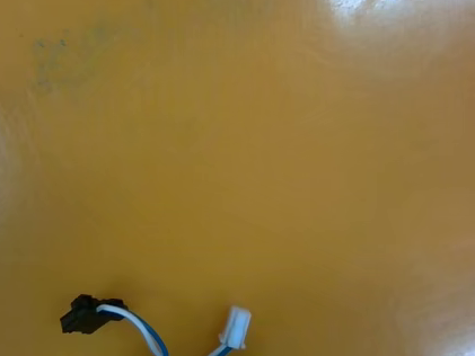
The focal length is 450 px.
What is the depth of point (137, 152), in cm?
10.2
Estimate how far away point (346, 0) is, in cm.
9.7
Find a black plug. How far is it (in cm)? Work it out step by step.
Position in the image: (82, 313)
Endpoints: (66, 312), (122, 317)
Apparent span = √((122 − 66)² + (317 − 312)²) = 56 px
Real span ≈ 1.3 cm
Depth = focal length × real span ÷ apparent span = 450 × 1.3 ÷ 56 = 10.4 cm
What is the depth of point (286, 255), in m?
0.106
